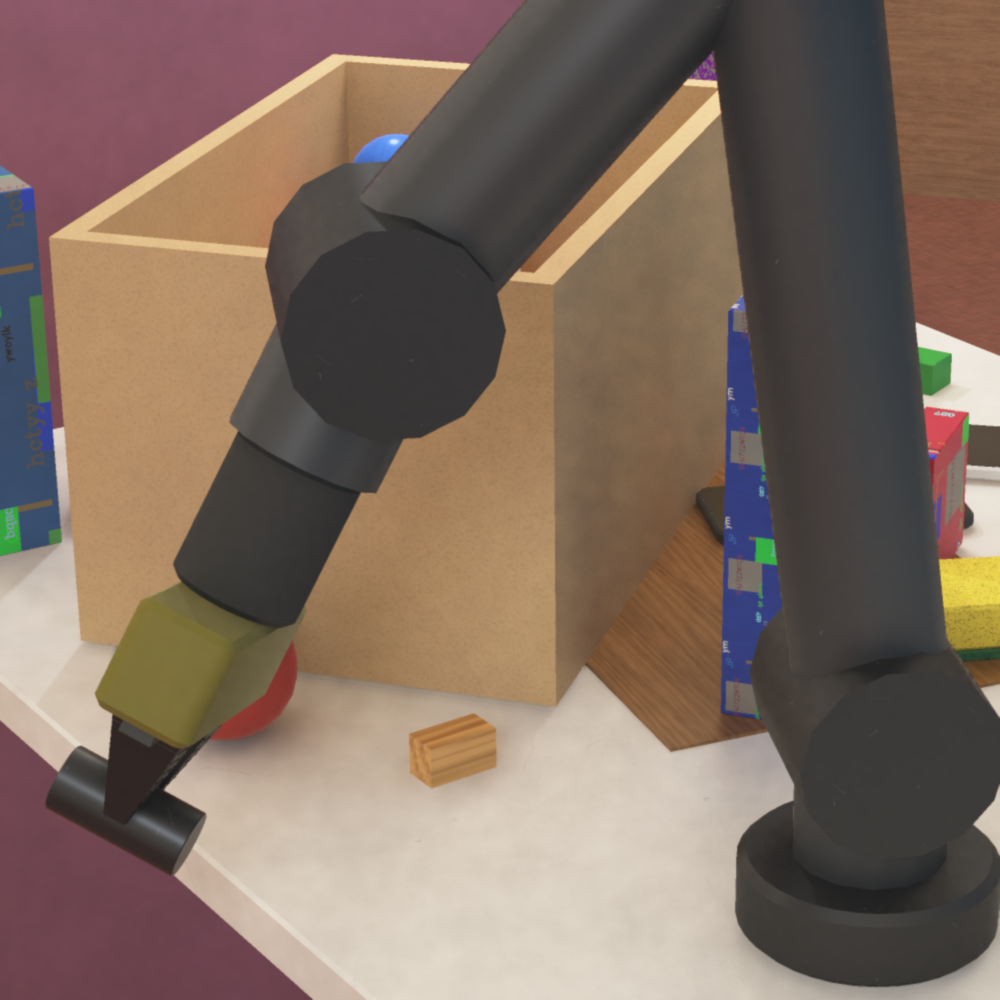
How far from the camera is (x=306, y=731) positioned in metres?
1.391

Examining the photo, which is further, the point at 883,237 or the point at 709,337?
the point at 709,337

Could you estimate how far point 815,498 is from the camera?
3.647 feet

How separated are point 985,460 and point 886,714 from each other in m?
0.570

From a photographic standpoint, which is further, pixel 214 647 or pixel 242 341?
pixel 242 341

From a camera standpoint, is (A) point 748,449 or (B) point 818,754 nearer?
(B) point 818,754

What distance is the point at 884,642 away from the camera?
1134mm

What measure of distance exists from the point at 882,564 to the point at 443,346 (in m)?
0.196

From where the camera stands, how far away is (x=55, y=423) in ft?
6.807

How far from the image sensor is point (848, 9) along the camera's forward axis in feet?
3.391

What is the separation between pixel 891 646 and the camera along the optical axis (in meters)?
1.135

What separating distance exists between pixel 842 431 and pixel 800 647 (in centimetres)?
10.3

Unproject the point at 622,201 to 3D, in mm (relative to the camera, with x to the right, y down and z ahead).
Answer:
(62, -151, 1441)

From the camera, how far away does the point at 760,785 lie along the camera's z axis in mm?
1334

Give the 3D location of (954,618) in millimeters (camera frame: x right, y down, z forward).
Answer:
(230, 60, 1436)

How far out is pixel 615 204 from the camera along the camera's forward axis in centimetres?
143.6

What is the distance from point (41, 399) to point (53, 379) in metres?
0.499
